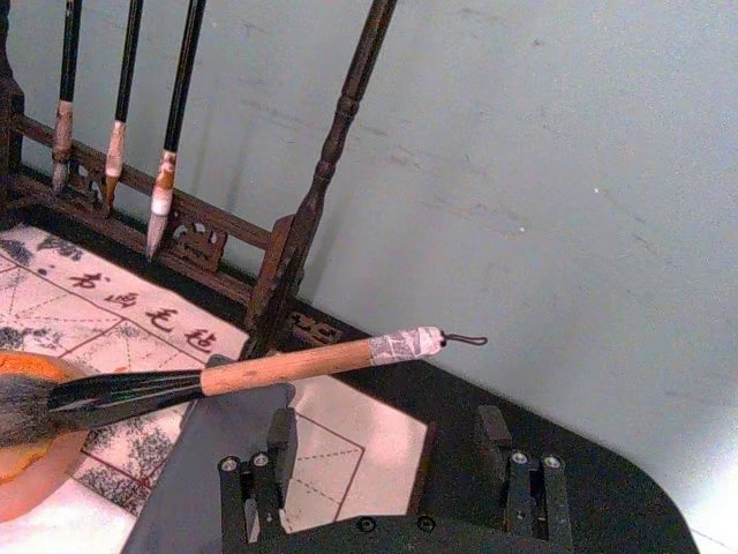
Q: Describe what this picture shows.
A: A large calligraphy brush lies across the view above a pair of black gripper jaws, with three thinner brushes hanging from a dark wooden stand beside a mat printed with Chinese characters and grid lines.
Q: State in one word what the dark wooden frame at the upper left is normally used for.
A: Hanging
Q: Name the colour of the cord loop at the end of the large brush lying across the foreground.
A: The cord loop is dark brown.
Q: Based on this photo, what's the distance between the point at 125,354 and the brush seen at 288,367? Answer in a sentence.
A: The actual distance between the point at 125,354 and the brush seen at 288,367 is close to 167 millimetres.
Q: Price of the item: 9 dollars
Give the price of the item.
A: The item costs 9 dollars.
